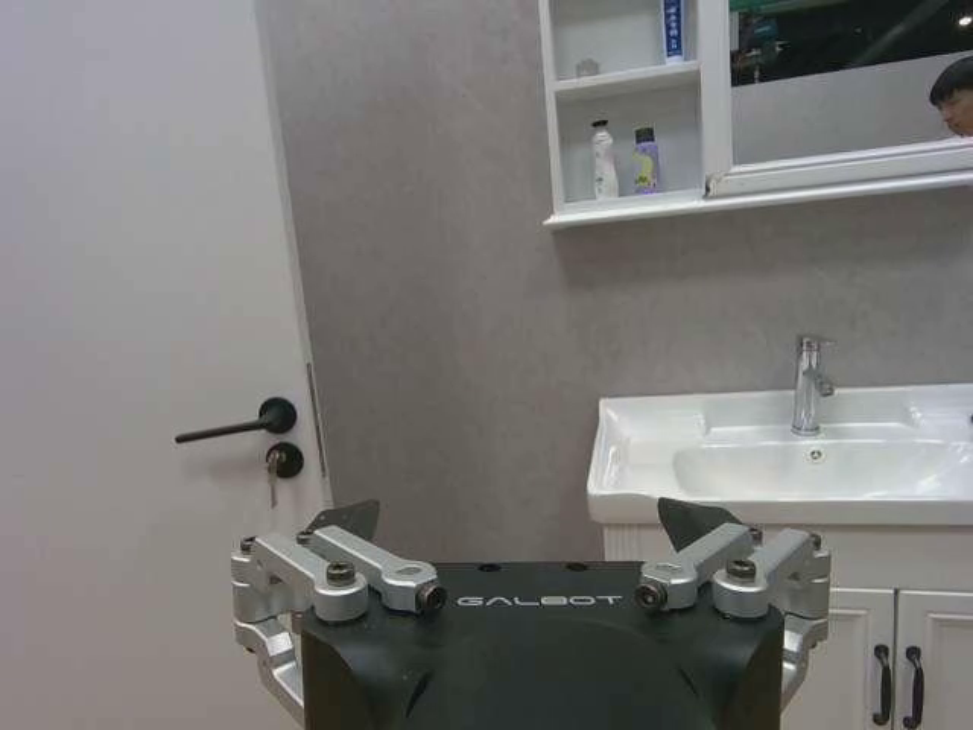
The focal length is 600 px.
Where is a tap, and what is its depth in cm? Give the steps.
Location: (812, 387)
Endpoints: (811, 436), (817, 336)
Size in pixels = √((817 − 811)² + (436 − 336)²) = 100 px
Real size ≈ 19.8 cm
Depth = focal length × real size ÷ size in pixels = 600 × 19.8 ÷ 100 = 118.8 cm
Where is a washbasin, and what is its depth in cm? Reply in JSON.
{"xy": [890, 460], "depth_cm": 108.0}
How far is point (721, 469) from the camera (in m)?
1.144
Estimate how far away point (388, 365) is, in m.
1.409
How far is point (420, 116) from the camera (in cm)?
129.0
